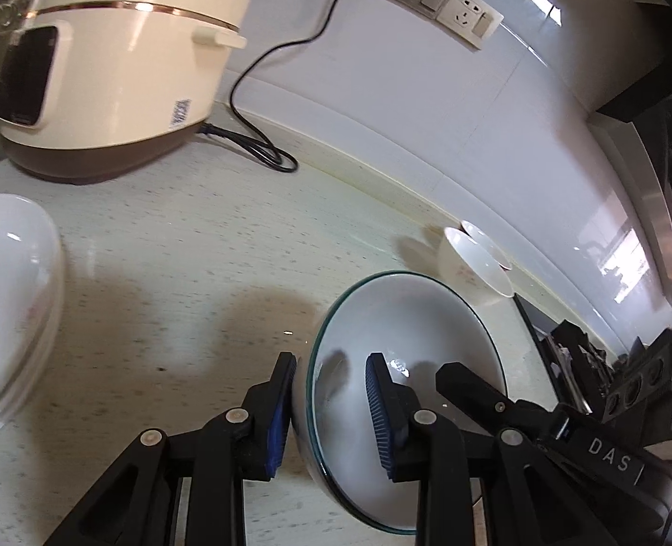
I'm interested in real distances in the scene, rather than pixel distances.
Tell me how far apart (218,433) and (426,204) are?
472mm

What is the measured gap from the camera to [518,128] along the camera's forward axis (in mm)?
383

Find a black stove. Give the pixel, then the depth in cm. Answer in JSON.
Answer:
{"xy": [573, 351], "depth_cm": 36.4}

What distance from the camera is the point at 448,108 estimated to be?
0.383 meters

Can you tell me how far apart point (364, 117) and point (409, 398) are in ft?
1.384

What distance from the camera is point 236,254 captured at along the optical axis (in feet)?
0.714

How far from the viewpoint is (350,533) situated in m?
0.104

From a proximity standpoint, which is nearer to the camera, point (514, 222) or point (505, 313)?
point (505, 313)

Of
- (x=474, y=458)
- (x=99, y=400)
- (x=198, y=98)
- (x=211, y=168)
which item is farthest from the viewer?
(x=211, y=168)

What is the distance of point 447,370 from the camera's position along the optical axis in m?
0.133

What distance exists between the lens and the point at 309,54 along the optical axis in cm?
34.6

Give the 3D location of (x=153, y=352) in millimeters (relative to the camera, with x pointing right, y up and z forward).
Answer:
(-97, -41, 131)

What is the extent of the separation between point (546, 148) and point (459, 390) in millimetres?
504

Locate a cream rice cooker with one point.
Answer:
(113, 61)

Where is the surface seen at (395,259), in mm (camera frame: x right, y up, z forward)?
(70, 16, 340)

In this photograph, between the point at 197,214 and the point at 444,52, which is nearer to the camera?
the point at 197,214

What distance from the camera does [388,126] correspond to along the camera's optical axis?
41.0cm

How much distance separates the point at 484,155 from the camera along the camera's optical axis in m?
0.422

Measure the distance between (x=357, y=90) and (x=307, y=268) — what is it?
1.001 ft
